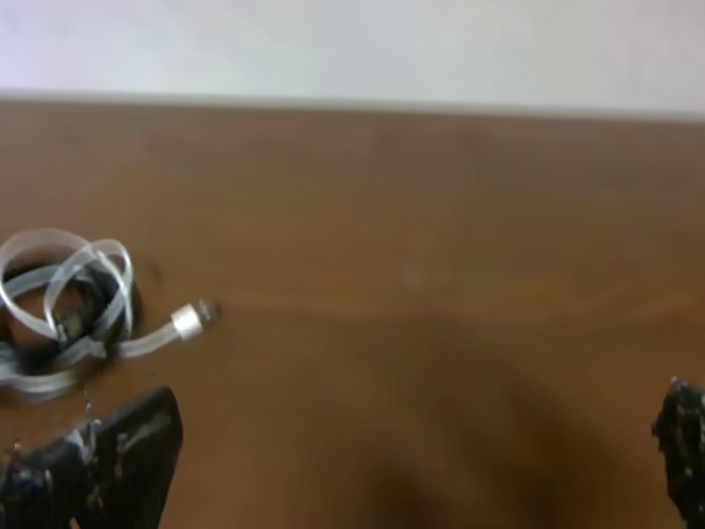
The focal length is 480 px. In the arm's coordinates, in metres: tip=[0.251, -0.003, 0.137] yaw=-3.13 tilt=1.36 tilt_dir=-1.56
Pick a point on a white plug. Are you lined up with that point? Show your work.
White plug: pixel (191, 319)
Spot straight below the gripper: below the image
Offset right in the image ≈ -0.136 m
Offset up in the image ≈ 0.163 m
Image right, in the arm's axes = (cos(yaw), sin(yaw)) = (cos(-3.13), sin(-3.13)) = (-1.000, -0.012)
Image up, in the arm's axes = (-sin(yaw), cos(yaw)) = (0.012, -1.000)
Move = offset right * image right + offset up * image up = -0.136 * (-1.000, -0.012) + 0.163 * (0.012, -1.000) = (0.138, -0.161) m
New position = tip + move = (0.251, -0.003) + (0.138, -0.161) = (0.389, -0.164) m
Distance to move = sqrt(0.138^2 + (-0.161)^2) = 0.212 m
Lined up (within 0.02 m)? 0.212 >= 0.02, so no
